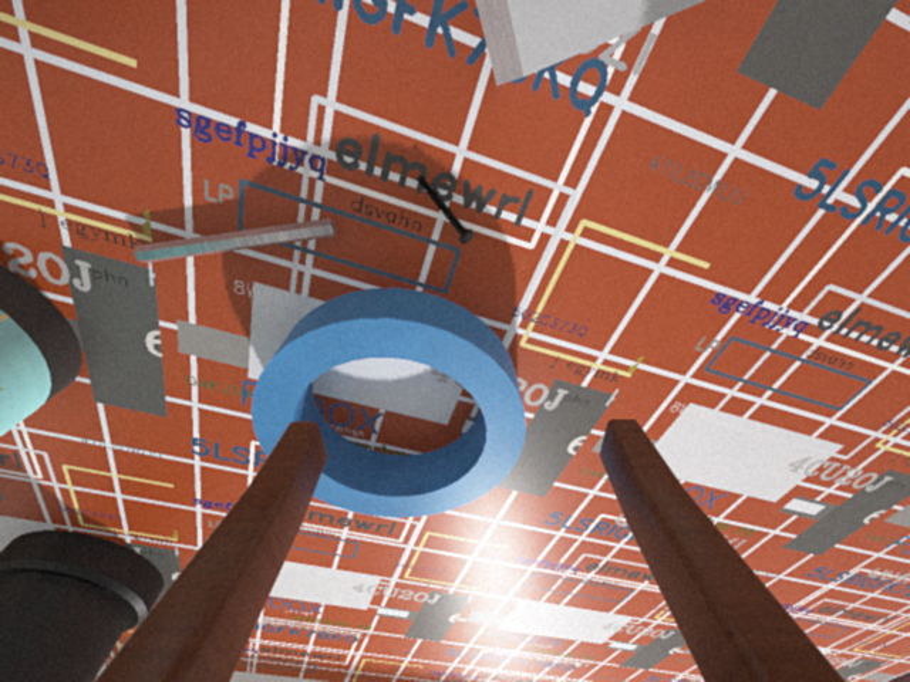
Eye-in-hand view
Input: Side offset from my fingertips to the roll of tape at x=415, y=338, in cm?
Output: left by 1.5
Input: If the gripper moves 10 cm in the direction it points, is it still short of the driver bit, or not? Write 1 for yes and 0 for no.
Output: 0
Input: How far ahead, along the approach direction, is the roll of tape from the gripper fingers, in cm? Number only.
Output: 3.6
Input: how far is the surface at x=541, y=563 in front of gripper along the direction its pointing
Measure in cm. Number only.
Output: 6.3
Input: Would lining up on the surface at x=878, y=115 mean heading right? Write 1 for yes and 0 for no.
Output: 1
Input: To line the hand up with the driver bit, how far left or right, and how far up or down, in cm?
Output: left by 7.6, up by 3.8
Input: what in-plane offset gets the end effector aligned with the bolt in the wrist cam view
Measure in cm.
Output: left by 0.5, up by 4.7
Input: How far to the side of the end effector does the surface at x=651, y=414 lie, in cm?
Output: right by 9.0
